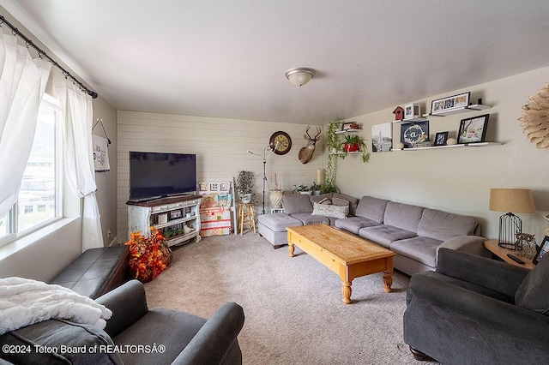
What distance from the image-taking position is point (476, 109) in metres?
2.85

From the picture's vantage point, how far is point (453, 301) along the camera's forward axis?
4.60ft

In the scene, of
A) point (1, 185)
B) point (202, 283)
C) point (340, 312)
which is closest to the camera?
point (1, 185)

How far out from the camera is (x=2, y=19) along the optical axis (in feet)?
4.28

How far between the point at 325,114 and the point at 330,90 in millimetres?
1469

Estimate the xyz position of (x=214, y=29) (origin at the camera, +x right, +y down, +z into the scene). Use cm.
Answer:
(-44, -111, 173)

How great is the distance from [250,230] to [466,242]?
11.6 ft

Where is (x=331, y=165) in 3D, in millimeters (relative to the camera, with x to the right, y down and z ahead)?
(1338, -392, 5590)

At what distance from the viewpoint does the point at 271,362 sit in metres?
1.66

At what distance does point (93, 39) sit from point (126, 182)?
2856 mm

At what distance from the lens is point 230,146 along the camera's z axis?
487cm

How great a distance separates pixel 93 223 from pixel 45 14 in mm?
1974

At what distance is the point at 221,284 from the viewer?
273 centimetres

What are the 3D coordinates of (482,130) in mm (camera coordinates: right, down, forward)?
(2437, -608, 2793)

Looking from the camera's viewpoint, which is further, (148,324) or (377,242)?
(377,242)

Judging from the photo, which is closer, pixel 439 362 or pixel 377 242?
pixel 439 362

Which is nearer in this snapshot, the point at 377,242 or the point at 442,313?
the point at 442,313

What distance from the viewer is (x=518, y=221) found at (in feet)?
8.60

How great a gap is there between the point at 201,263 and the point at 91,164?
5.91 feet

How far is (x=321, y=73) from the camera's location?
2.53 metres

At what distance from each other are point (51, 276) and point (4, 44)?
1.75 metres

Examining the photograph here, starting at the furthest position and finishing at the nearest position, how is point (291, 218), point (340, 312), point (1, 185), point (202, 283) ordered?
point (291, 218) > point (202, 283) > point (340, 312) > point (1, 185)

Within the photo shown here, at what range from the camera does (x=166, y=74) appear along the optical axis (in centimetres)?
255
